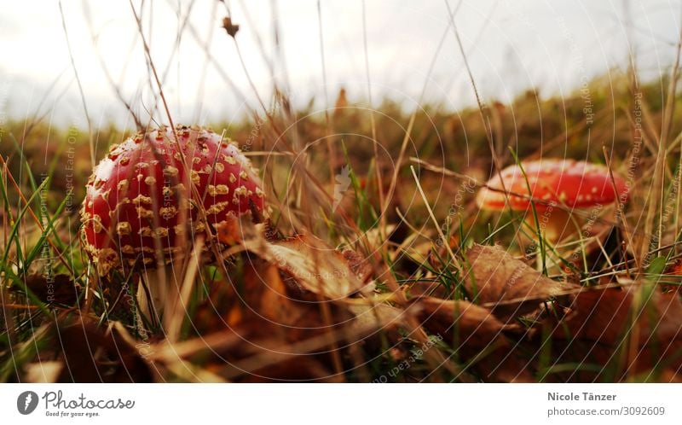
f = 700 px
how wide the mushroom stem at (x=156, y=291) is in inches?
0.7 inches.
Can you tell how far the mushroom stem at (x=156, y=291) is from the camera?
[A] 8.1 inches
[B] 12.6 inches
[B] 12.6 inches
